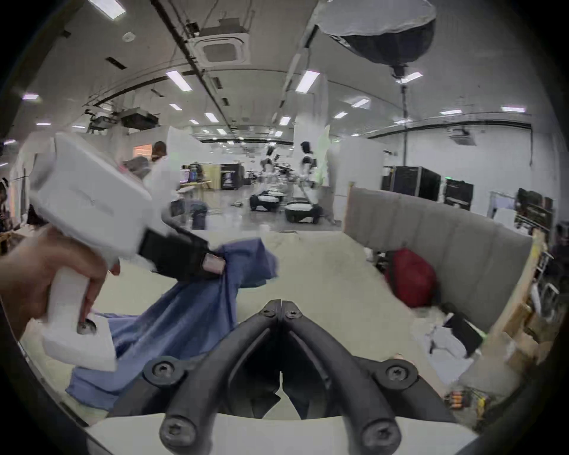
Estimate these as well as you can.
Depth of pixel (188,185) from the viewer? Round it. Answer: Approximately 165 cm.
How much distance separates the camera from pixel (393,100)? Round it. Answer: Approximately 476 cm.
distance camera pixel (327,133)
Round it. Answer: Approximately 327 cm.
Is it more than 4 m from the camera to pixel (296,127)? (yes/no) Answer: Yes.
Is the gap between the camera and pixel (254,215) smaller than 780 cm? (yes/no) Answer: Yes.
